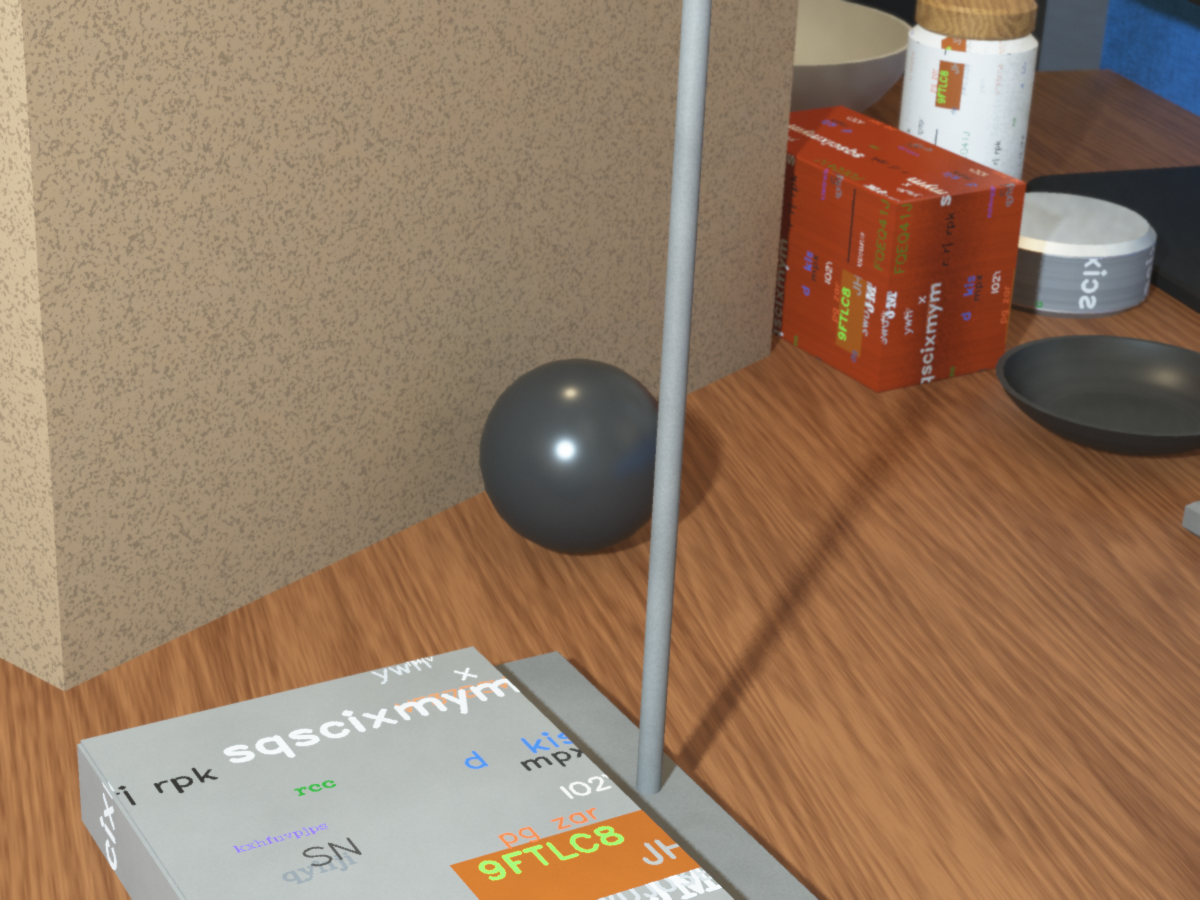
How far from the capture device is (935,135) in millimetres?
1059

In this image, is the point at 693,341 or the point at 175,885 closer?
the point at 175,885

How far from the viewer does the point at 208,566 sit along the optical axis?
2.302 feet

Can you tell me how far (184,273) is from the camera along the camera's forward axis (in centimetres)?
65.7

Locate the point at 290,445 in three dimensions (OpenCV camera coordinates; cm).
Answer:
(-10.0, -0.1, 71.6)

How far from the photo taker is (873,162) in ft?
3.033

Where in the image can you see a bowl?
[1108, 392]

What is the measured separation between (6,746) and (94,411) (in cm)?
10.0

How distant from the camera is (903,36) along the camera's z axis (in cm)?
127.6

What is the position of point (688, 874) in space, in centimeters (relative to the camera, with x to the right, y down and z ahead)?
(2.2, 10.6, 55.1)

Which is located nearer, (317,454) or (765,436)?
(317,454)

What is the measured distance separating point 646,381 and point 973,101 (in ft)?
0.894

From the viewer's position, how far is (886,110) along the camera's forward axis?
1314 millimetres

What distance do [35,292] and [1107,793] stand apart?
33.7 cm

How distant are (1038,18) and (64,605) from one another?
1.063 meters

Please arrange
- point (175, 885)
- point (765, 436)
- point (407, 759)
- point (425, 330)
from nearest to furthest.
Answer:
point (175, 885) < point (407, 759) < point (425, 330) < point (765, 436)

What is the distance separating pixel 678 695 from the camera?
68.1 centimetres

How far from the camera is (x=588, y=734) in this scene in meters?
0.635

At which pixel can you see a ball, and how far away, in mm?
[572,455], 726 mm
